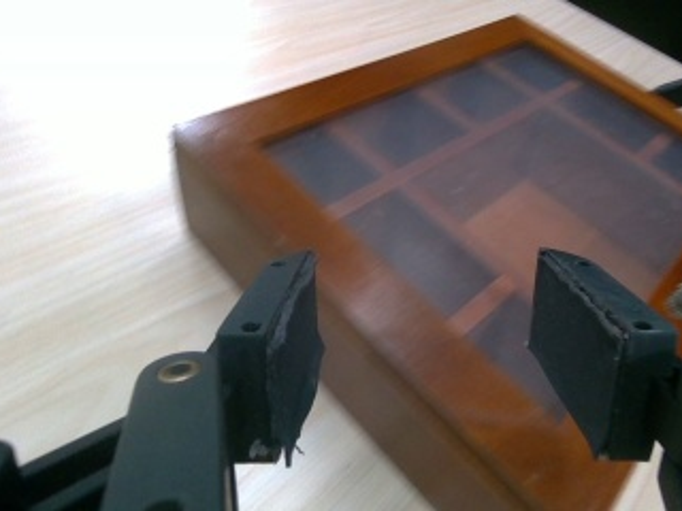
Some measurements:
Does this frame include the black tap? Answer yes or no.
no
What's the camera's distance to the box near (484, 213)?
0.19 m
